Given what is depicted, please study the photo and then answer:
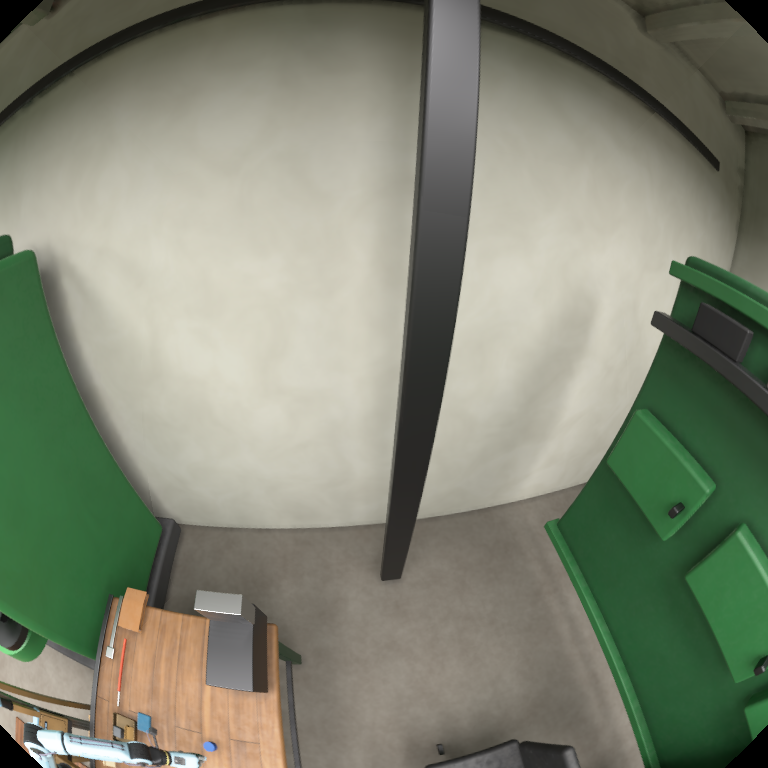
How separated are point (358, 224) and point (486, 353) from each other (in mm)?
931

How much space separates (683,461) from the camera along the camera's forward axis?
0.810 m

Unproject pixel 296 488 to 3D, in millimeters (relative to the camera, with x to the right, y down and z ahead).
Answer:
(-596, 712, 1969)

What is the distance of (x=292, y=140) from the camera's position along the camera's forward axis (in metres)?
0.908

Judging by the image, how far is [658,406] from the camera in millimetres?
1048

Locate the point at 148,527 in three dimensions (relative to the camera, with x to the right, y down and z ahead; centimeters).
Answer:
(-171.3, 104.4, 161.9)

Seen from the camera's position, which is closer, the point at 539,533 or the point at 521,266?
the point at 521,266

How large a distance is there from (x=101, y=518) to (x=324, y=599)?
61.37 inches

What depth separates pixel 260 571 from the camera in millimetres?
1885

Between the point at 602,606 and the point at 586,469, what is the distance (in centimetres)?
158.7

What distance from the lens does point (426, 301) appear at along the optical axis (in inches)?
33.11

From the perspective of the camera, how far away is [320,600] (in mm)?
1758

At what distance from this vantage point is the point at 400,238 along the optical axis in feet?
3.964

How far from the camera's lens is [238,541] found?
206.9 cm

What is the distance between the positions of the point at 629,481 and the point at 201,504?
275.6 centimetres

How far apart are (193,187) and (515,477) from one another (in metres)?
2.814

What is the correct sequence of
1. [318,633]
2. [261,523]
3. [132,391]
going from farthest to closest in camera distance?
1. [261,523]
2. [318,633]
3. [132,391]

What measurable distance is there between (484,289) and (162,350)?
1.638 metres

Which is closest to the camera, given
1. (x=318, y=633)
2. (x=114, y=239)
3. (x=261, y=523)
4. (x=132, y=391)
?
(x=114, y=239)

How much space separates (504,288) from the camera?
1399 mm

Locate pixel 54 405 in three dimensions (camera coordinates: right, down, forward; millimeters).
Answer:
(-1644, 107, 907)

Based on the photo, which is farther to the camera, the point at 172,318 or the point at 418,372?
the point at 172,318

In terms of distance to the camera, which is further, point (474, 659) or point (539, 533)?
point (539, 533)
